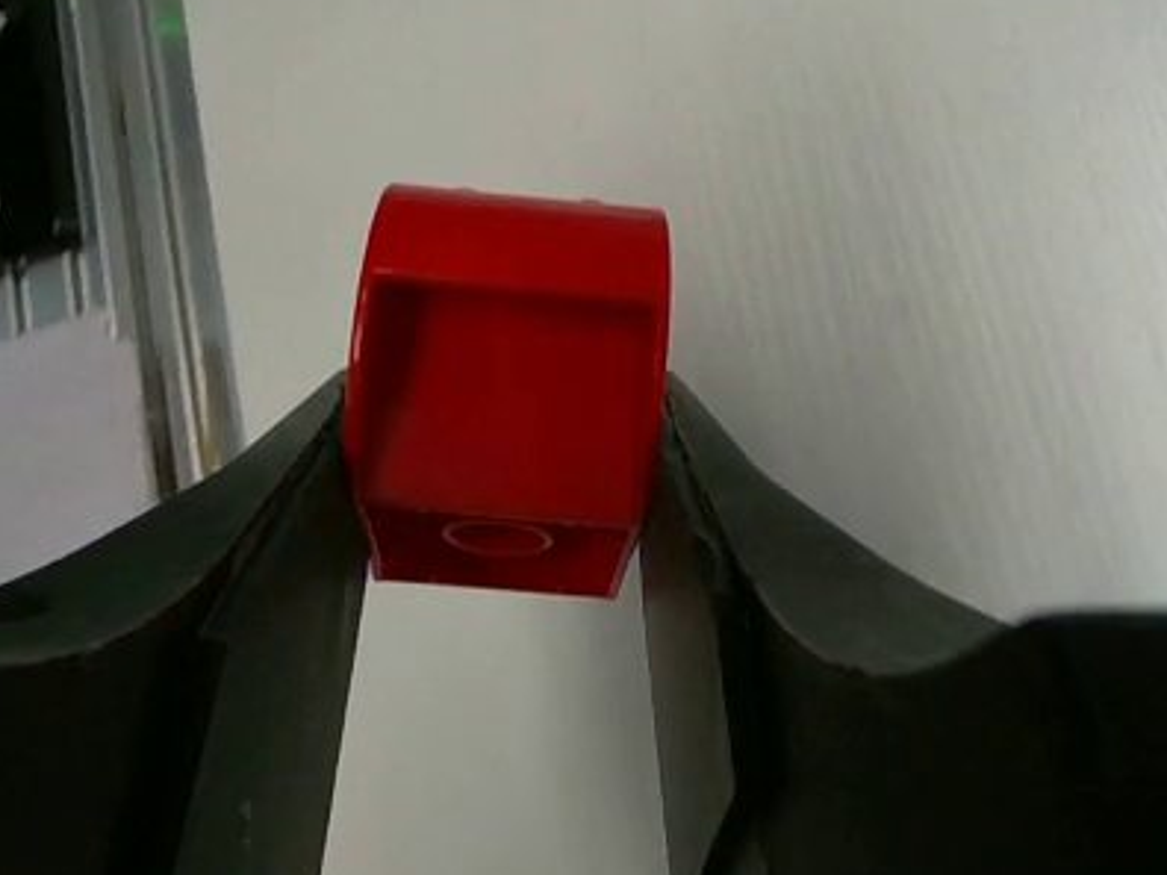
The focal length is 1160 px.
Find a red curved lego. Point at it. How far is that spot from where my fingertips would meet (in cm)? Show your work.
Where the fingertips would meet: pixel (508, 399), depth ≈ 14.9 cm
Red curved lego: pixel (508, 363), depth ≈ 12.1 cm
Forward = object depth - fingertip depth = 12.1 - 14.9 = -2.8 cm
Right of the fingertips ≈ 0.1 cm
Down from the fingertips ≈ -0.7 cm
Distance = sqrt(forward^2 + right^2 + down^2) = sqrt((-2.8)^2 + 0.1^2 + (-0.7)^2) = 2.9 cm
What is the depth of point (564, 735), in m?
0.305
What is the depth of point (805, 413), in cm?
28.3
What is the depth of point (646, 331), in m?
0.121
